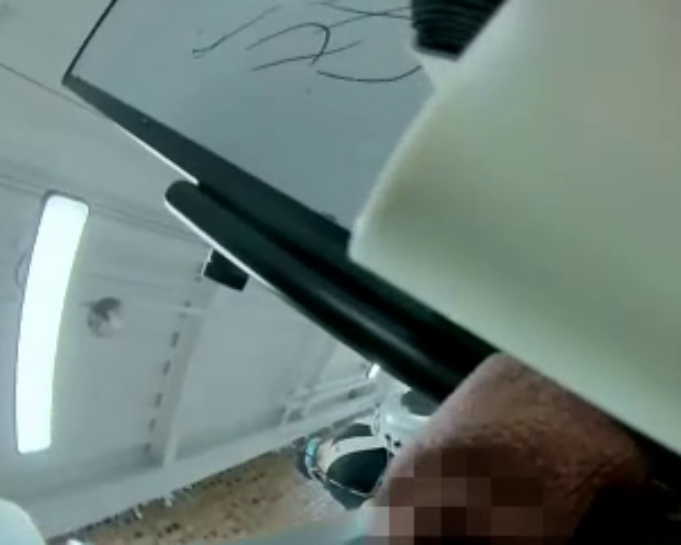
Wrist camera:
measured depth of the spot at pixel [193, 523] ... 2055 mm
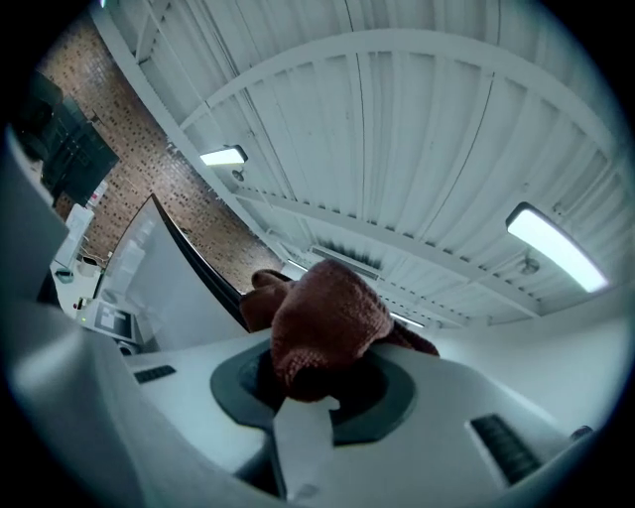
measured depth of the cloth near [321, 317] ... 63 mm
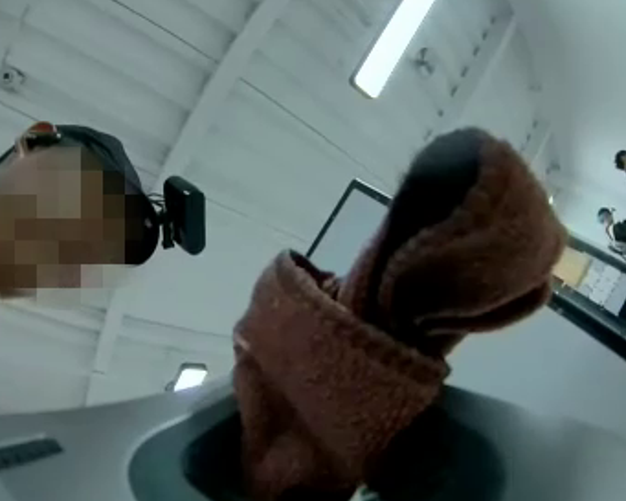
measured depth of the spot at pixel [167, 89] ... 1260 mm
